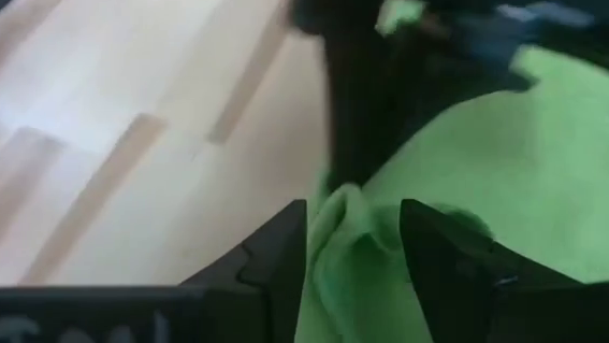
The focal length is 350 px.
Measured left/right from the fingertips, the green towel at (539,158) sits 9.4 centimetres to the right.
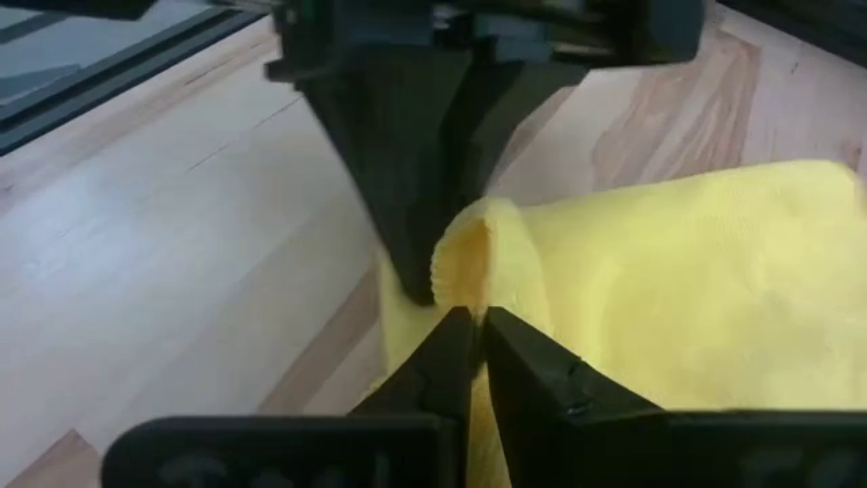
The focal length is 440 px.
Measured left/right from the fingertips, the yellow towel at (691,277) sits 8.0 centimetres to the right.
